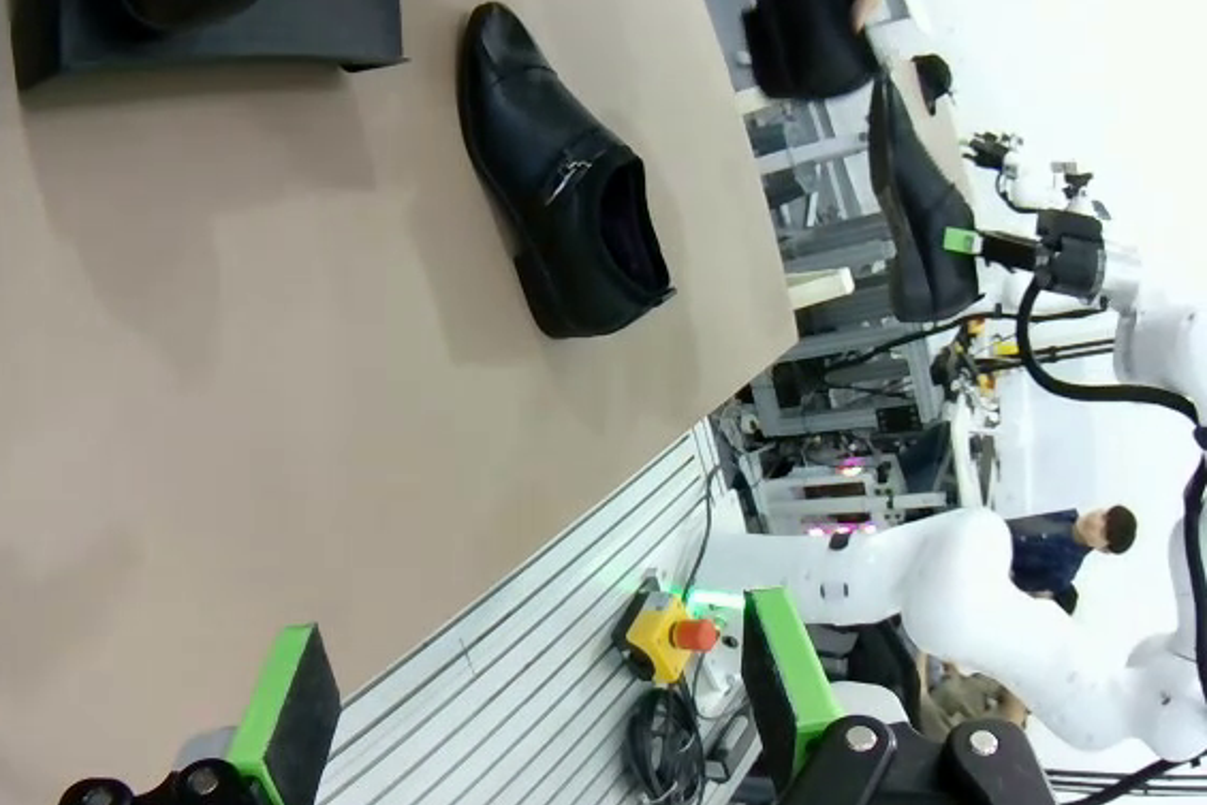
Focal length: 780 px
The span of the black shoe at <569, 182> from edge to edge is 4.0 in.
